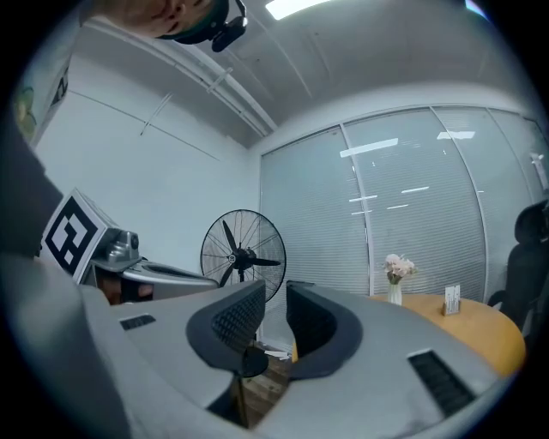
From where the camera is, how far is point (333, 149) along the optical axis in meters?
1.193

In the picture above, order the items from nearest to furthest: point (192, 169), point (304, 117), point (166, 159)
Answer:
1. point (166, 159)
2. point (192, 169)
3. point (304, 117)

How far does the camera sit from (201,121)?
1369 millimetres

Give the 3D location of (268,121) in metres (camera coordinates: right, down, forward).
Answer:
(-0.090, -1.377, 1.598)

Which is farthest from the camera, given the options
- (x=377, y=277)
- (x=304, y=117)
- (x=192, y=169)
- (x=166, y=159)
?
(x=304, y=117)

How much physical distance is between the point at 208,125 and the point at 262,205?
4.487 feet

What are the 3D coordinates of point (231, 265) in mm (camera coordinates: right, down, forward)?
(-356, 386, 981)

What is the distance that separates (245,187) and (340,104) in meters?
1.711

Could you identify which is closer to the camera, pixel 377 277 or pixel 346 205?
pixel 377 277

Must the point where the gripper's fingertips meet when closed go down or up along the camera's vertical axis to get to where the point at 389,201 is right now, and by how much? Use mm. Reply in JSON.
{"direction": "up", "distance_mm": 179}

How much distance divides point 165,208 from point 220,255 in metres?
0.660

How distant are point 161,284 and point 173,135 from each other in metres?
1.720

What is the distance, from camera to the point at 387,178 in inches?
34.07

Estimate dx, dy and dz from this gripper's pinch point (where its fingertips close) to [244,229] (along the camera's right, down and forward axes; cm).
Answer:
(-25.3, 4.5, 95.1)

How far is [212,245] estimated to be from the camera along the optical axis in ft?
3.539

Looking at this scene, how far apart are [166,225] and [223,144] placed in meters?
1.306

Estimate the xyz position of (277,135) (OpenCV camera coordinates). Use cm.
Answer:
(3.3, -120.4, 169.7)

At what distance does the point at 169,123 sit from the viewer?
3.356 ft

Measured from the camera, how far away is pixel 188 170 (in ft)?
3.868

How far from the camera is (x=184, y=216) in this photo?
1.088 metres

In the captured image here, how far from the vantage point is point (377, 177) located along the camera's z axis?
91.6 cm

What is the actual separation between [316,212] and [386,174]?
0.710 meters

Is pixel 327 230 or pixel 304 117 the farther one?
pixel 304 117

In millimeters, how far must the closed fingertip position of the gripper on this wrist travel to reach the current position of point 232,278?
1054

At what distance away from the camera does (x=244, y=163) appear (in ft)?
6.132

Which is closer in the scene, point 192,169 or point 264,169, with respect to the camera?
point 192,169

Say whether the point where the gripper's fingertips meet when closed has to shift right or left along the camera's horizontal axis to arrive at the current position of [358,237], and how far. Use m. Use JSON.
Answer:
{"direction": "right", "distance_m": 0.675}
